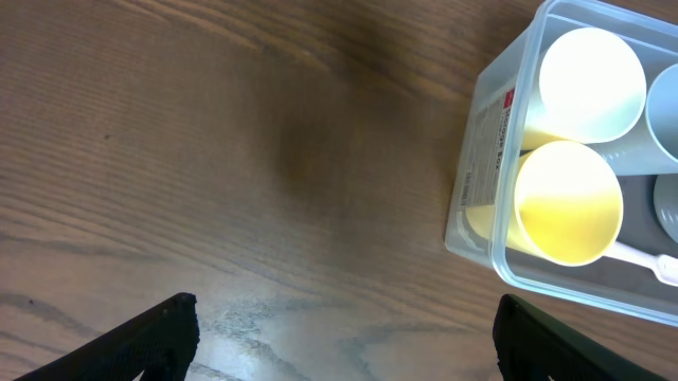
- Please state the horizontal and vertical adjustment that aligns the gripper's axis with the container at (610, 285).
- You'd move 24.4 cm right and 14.1 cm down.
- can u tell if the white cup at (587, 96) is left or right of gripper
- Right, that's it.
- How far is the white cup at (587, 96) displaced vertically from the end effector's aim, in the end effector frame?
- Move 2.9 cm up.
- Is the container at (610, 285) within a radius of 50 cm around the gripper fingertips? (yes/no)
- yes
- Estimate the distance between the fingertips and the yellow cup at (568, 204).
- Approximately 21.8 cm.
